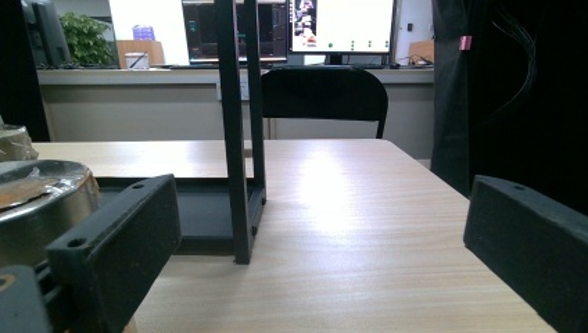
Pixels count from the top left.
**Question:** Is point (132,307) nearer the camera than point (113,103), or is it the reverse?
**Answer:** point (132,307)

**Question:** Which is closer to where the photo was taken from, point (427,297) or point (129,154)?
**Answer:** point (427,297)

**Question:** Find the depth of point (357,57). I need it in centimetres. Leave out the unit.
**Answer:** 183.9

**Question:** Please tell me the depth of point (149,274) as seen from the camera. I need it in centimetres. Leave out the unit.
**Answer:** 7.4

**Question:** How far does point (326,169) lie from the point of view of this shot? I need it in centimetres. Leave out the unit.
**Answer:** 42.9

